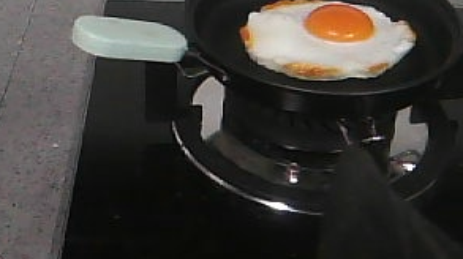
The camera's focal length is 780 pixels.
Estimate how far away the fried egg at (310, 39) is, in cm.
47.2
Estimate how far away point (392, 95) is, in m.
0.407
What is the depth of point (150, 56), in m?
0.407
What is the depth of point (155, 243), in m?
0.427
